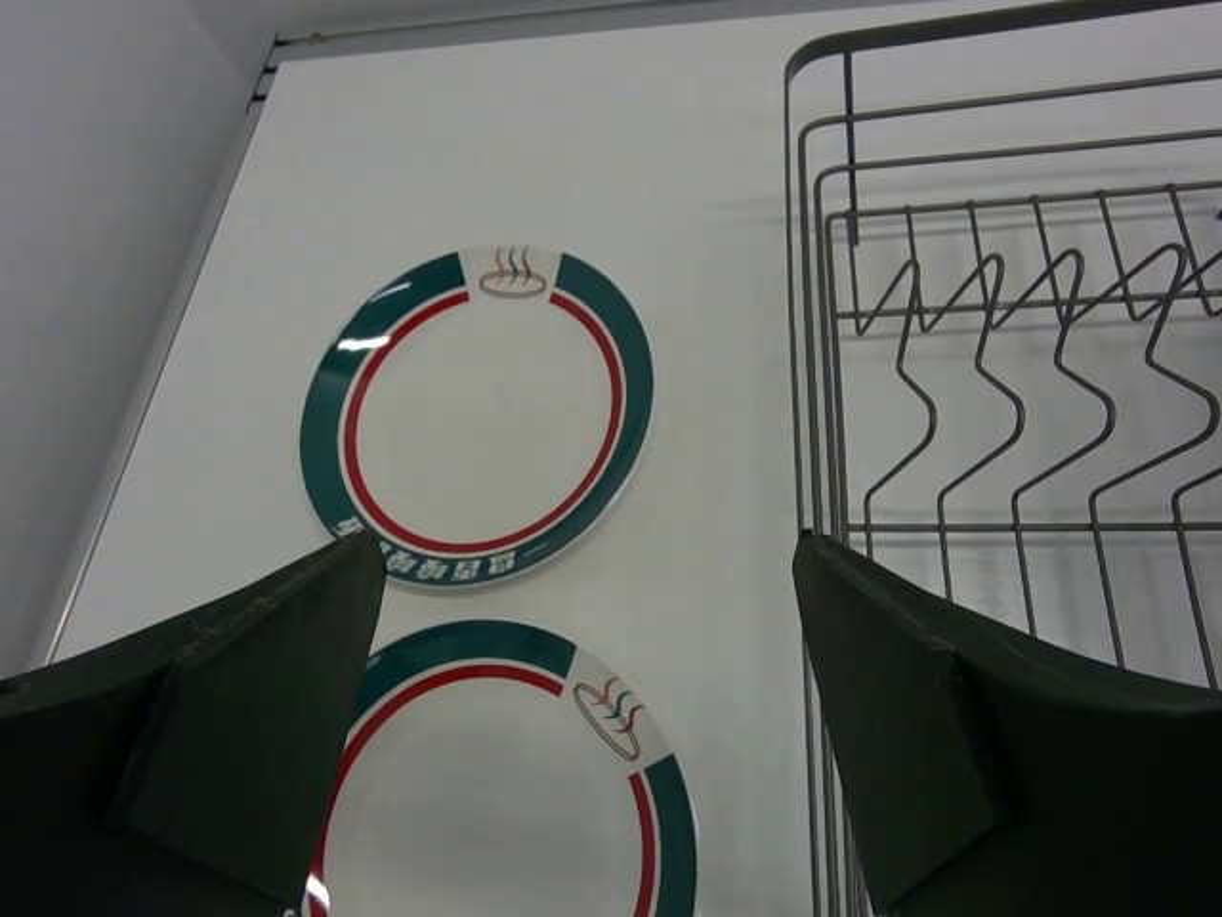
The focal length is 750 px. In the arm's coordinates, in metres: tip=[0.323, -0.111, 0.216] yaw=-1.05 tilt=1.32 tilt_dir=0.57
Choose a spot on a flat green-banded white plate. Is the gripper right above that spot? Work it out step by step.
Flat green-banded white plate: at (478, 421)
Going straight down, the gripper lands at: (680, 697)
Gap right in the image ≈ -0.104 m
Gap up in the image ≈ 0.148 m
Image right, in the arm's axes = (cos(yaw), sin(yaw)) = (cos(-1.05), sin(-1.05)) = (0.498, -0.867)
Image up, in the arm's axes = (-sin(yaw), cos(yaw)) = (0.867, 0.498)
Move = gap right * image right + gap up * image up = -0.104 * (0.498, -0.867) + 0.148 * (0.867, 0.498) = (0.077, 0.164) m
Target = tip + move = (0.323, -0.111) + (0.077, 0.164) = (0.400, 0.053) m
Distance to move = sqrt(0.077^2 + 0.164^2) = 0.181 m
Lined up (within 0.02 m)? 0.181 >= 0.02, so no
